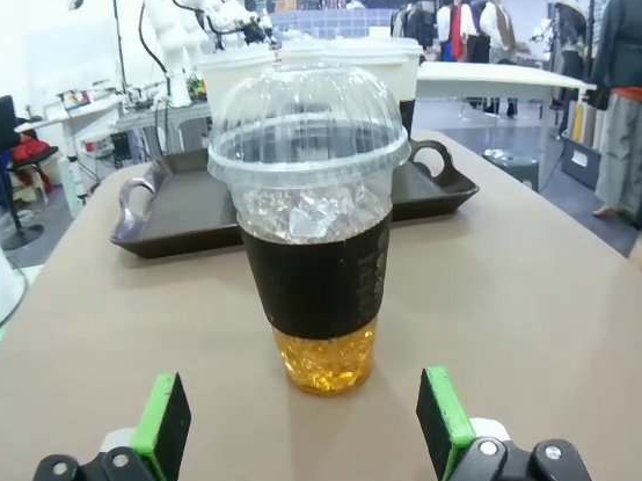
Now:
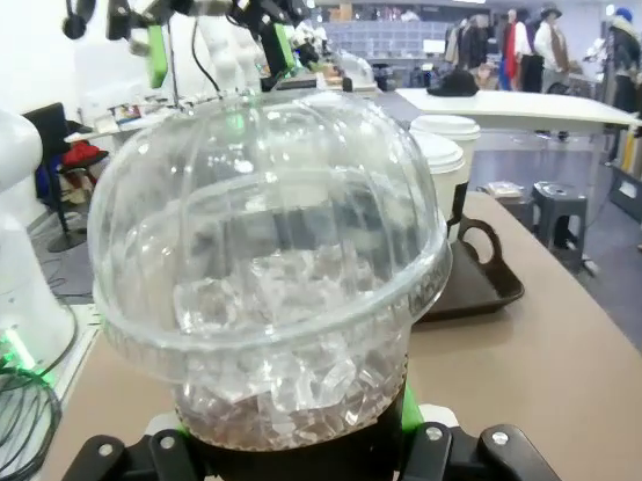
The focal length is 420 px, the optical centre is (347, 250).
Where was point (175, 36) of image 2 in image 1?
[122, 20]
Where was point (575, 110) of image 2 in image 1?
[523, 76]
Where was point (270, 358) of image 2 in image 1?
moved
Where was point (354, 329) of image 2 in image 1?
moved
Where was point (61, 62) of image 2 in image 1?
[11, 57]
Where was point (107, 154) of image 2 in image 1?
[57, 149]
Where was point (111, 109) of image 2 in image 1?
[60, 95]
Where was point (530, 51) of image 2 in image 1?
[475, 31]
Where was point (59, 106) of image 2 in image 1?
[9, 99]
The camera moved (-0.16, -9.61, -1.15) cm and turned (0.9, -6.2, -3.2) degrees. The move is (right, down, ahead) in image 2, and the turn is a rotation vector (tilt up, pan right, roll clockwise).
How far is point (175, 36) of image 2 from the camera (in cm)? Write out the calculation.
In image 1: (122, 20)
Lens distortion: too large to triangulate
Estimated depth ~ 201.8 cm
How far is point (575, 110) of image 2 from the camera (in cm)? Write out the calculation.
In image 1: (523, 76)
Lens distortion: too large to triangulate
Estimated depth ~ 167.2 cm
